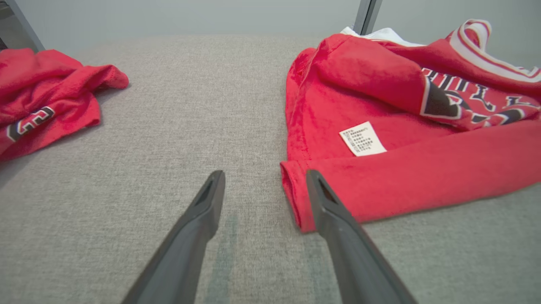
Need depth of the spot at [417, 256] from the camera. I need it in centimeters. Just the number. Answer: 11.9
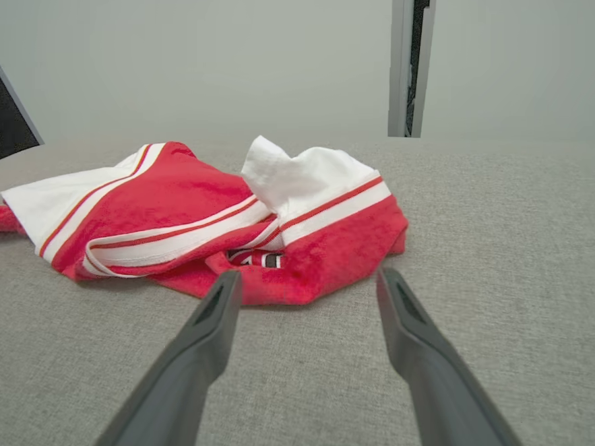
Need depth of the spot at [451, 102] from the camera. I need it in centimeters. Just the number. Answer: 63.5
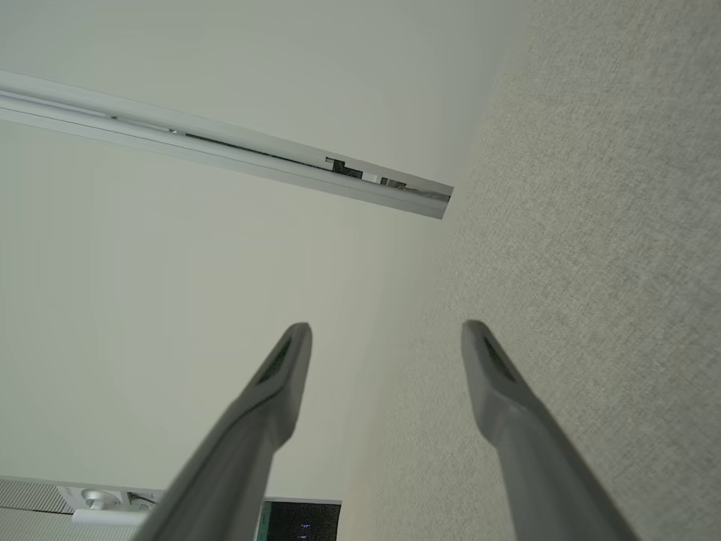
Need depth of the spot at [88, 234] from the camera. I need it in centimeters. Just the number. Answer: 71.7
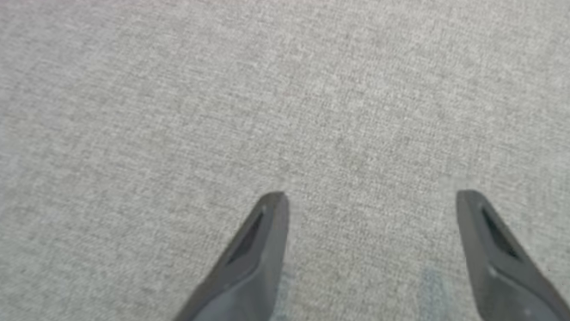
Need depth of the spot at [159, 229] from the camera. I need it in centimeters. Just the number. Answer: 13.7
